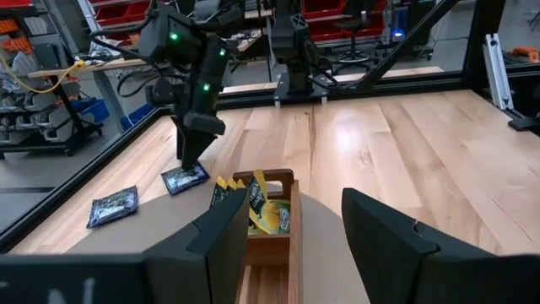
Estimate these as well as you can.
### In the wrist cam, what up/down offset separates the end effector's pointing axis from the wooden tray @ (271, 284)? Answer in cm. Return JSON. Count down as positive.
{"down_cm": 14.5}

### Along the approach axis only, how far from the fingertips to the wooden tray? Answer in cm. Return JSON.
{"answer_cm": 10.1}

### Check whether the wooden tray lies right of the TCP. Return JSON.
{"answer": false}

